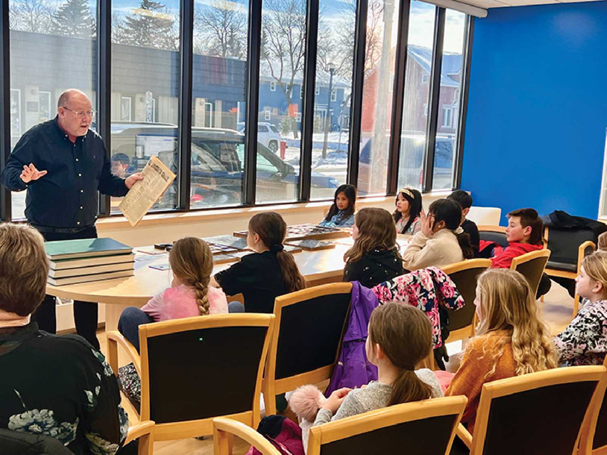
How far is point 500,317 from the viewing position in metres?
2.33

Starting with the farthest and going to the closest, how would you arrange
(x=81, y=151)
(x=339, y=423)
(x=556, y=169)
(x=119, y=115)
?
(x=556, y=169)
(x=119, y=115)
(x=81, y=151)
(x=339, y=423)

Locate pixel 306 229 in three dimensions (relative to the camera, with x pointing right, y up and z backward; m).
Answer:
(0.02, -0.01, -5.20)

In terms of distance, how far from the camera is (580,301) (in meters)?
6.49

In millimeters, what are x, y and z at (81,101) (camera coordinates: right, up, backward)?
(-1334, 760, -3988)

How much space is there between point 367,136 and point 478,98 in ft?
7.48

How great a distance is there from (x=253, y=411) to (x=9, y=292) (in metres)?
1.28

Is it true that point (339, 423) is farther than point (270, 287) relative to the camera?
No

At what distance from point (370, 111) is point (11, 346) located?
23.0ft

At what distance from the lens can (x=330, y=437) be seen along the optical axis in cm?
153

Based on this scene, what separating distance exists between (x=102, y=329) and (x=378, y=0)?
16.8 feet

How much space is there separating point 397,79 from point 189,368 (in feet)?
21.9

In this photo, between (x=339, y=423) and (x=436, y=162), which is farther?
(x=436, y=162)

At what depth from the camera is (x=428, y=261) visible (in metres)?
4.05

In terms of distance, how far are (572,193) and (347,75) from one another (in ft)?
11.1

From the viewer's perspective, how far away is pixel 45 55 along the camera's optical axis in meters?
5.16

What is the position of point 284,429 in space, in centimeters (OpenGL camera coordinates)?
(-6, -68, -221)

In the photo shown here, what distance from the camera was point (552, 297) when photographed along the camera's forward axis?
6852 mm

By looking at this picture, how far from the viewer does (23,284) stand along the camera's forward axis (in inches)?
61.0

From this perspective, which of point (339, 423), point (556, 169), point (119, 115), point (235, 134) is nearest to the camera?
point (339, 423)

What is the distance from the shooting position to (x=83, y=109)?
4020 mm

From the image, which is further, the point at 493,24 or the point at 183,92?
the point at 493,24

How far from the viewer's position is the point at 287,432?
7.23ft
